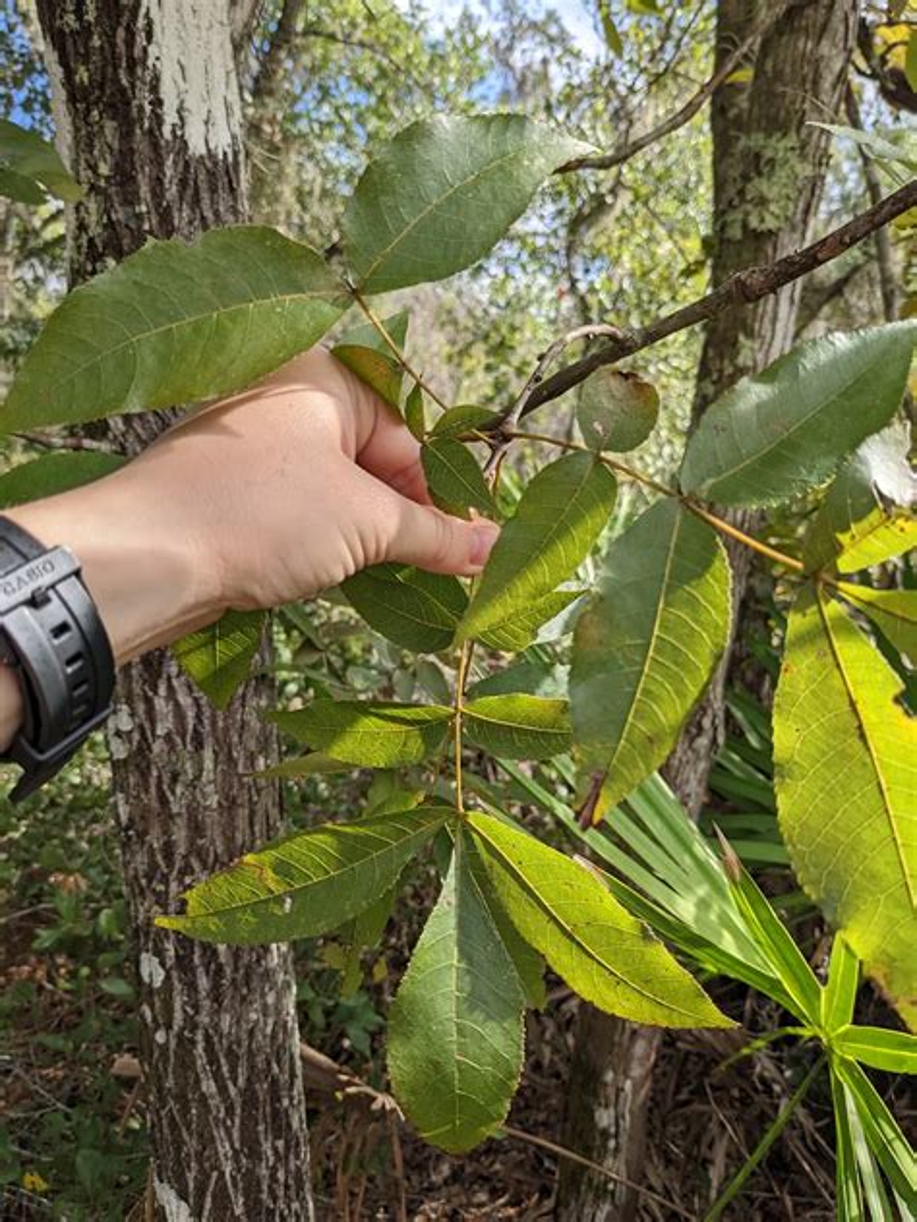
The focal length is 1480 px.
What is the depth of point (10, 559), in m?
0.57
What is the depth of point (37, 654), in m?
0.58
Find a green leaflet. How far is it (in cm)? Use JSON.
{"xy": [645, 646], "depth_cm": 45.4}
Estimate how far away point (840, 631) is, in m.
0.48
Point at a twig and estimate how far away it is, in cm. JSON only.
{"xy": [680, 497], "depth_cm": 47.9}
